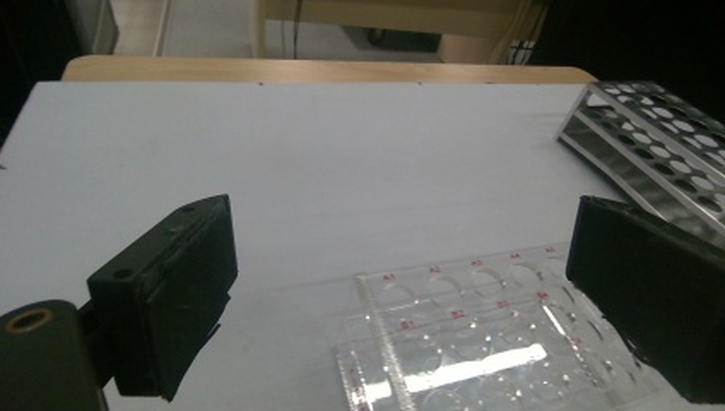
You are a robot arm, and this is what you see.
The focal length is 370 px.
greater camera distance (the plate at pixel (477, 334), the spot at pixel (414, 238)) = spot at pixel (414, 238)
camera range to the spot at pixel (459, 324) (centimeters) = 16.2
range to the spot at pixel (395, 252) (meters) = 0.274
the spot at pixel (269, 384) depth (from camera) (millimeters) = 195
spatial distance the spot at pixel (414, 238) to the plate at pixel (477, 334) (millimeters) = 130
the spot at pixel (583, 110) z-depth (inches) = 15.8
